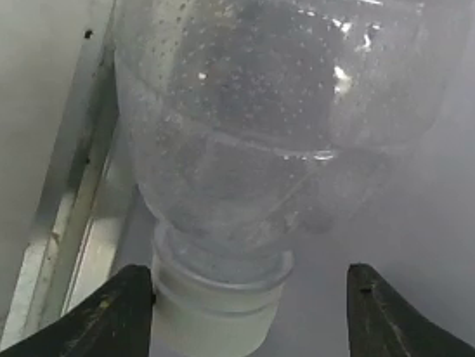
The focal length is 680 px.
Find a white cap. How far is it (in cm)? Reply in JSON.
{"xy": [210, 321], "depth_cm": 13.7}
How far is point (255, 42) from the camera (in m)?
0.109
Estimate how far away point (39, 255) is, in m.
0.138
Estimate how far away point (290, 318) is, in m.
0.155
